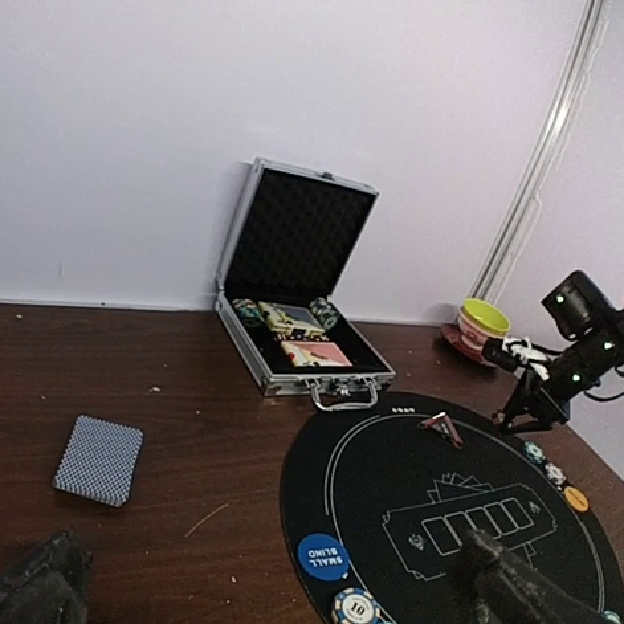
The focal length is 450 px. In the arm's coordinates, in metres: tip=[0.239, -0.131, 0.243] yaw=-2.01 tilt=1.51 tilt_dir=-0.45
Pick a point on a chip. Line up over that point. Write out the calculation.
Chip: at (355, 610)
Where the gripper would land: below the image
Gap right in the image ~ 0.139 m
Gap up in the image ~ 0.108 m
Image right, in the arm's axes = (cos(yaw), sin(yaw)) = (cos(-2.01), sin(-2.01)) = (-0.425, -0.905)
Image up, in the arm's axes = (-sin(yaw), cos(yaw)) = (0.905, -0.425)
Move = gap right * image right + gap up * image up = 0.139 * (-0.425, -0.905) + 0.108 * (0.905, -0.425) = (0.039, -0.172) m
Target = tip + move = (0.239, -0.131) + (0.039, -0.172) = (0.278, -0.303) m
Distance to move = sqrt(0.039**2 + (-0.172)**2) = 0.176 m
Lined up before the move (within 0.02 m)? 0.176 >= 0.02, so no
